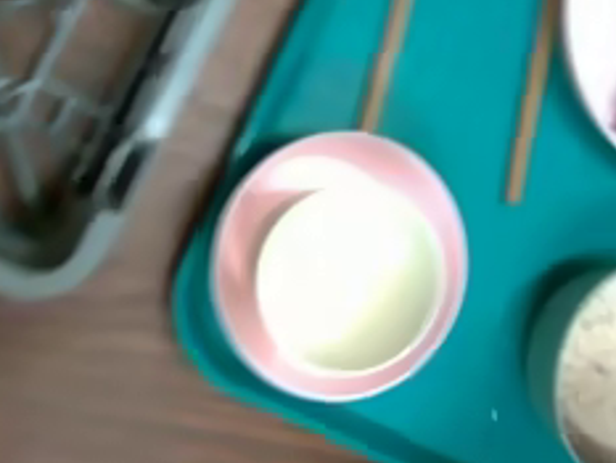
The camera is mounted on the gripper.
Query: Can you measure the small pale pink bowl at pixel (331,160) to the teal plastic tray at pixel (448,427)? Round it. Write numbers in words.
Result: seventeen centimetres
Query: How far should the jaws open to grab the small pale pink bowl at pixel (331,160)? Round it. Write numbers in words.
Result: twelve centimetres
